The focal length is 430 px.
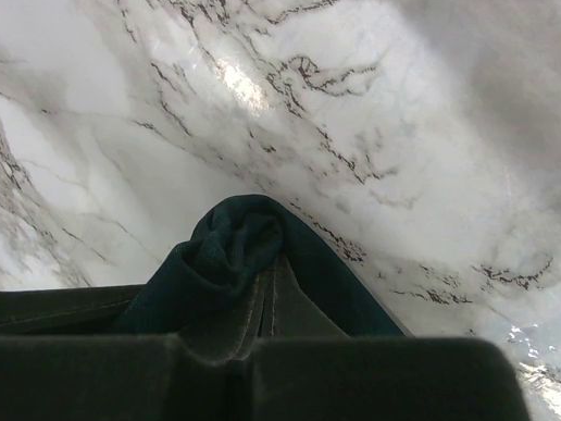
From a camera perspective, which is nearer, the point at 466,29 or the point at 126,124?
the point at 466,29

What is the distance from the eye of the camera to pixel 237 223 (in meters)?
0.145

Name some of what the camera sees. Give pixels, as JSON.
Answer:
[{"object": "tie", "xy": [242, 255]}]

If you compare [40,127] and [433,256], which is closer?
[433,256]

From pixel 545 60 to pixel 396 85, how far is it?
0.039m

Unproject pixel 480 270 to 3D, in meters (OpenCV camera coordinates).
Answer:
(0.061, 0.018, 0.130)

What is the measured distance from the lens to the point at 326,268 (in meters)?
0.148

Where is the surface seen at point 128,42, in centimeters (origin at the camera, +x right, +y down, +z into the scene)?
(-5.6, -6.2, 15.7)

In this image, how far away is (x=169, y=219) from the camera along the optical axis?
17.0cm

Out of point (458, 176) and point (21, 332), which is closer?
point (21, 332)

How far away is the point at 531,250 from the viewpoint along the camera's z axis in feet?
0.404

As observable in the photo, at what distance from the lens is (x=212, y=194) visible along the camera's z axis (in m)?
0.159

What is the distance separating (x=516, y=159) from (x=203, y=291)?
0.093 meters

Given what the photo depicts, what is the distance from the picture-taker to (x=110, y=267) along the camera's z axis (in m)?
0.188

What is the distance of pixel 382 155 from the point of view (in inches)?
5.21

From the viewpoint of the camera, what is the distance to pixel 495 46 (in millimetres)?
114

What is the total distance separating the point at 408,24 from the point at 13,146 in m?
0.174
